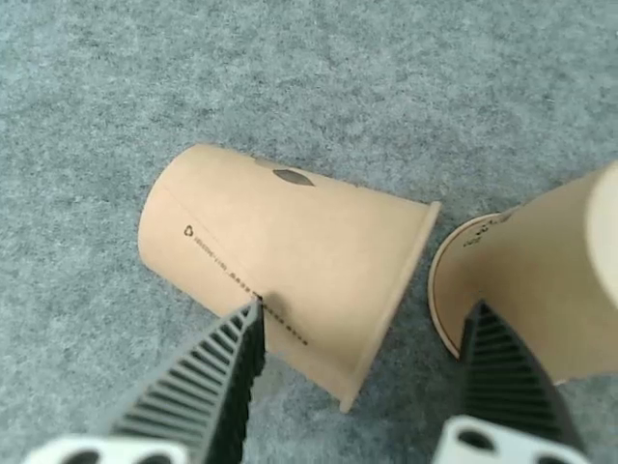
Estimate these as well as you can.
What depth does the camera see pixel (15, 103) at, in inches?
7.6 in

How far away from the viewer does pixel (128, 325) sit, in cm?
18.2 cm

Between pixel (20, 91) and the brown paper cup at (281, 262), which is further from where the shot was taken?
pixel (20, 91)

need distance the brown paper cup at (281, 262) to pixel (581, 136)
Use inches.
6.2 in

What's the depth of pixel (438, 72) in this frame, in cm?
20.2 cm

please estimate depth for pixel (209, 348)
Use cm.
10.2 cm

